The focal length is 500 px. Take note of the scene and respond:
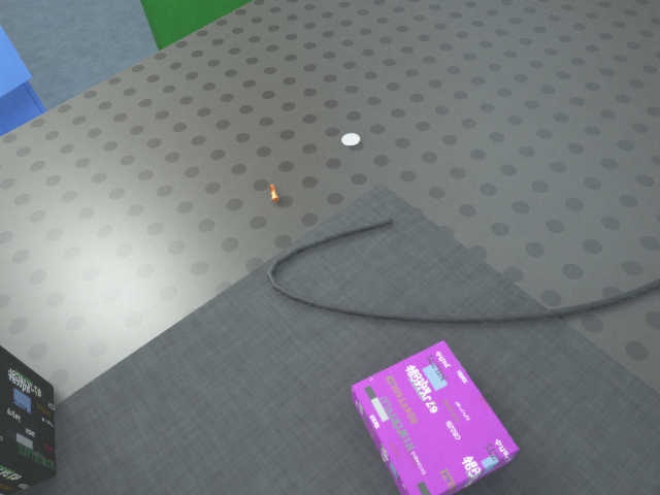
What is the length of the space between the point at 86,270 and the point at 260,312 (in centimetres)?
16.9

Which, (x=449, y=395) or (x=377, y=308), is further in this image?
(x=377, y=308)

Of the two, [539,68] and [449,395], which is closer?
[449,395]

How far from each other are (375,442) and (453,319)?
0.113m

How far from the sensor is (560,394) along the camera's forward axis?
35.8 centimetres

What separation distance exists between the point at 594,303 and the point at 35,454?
0.414 m

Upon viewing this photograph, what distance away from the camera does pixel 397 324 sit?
399mm

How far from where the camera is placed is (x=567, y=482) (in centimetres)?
32.4

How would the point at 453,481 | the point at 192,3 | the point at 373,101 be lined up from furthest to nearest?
the point at 192,3 > the point at 373,101 > the point at 453,481

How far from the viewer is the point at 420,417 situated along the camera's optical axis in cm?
32.6

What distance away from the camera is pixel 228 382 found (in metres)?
0.379

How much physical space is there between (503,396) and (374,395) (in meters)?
0.097

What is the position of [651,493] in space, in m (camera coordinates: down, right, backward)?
(0.155, 0.202, -0.317)

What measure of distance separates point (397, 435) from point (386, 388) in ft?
0.104

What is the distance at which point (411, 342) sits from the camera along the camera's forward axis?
0.389 meters

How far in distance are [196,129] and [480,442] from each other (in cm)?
42.9

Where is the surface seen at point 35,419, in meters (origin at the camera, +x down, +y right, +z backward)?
(0.117, -0.200, -0.342)

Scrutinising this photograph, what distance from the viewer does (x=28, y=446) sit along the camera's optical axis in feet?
1.059

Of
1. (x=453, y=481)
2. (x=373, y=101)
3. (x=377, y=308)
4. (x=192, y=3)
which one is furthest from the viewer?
(x=192, y=3)

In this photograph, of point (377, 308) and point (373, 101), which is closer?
point (377, 308)

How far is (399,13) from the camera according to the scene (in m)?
0.682

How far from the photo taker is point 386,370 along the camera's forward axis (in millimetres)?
346

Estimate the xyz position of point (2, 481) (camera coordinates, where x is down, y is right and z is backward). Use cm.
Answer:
(15.0, -21.0, -32.2)
